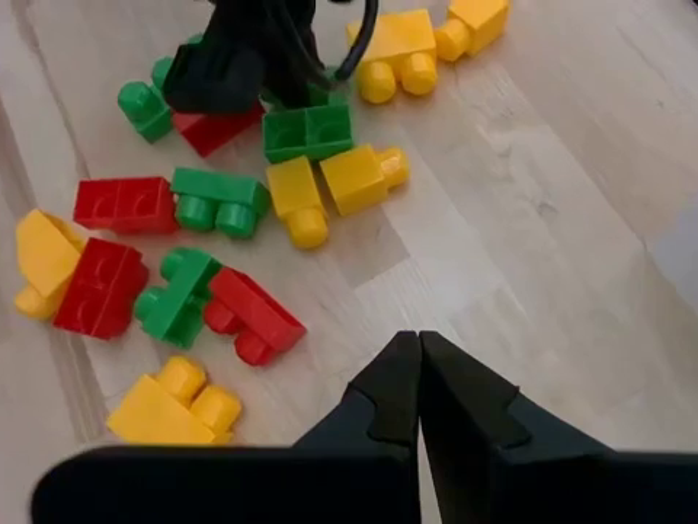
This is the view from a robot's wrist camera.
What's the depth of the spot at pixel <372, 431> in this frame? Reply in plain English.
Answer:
Around 2.4 in.
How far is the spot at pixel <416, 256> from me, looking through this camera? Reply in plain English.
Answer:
Estimated at 13.0 in.
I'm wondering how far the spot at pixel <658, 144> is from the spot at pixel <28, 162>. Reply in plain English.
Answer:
About 19.5 in apart.
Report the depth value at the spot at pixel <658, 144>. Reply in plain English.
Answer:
About 12.8 in.
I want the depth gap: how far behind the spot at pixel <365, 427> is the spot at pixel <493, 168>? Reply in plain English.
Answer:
Close to 11.0 in.
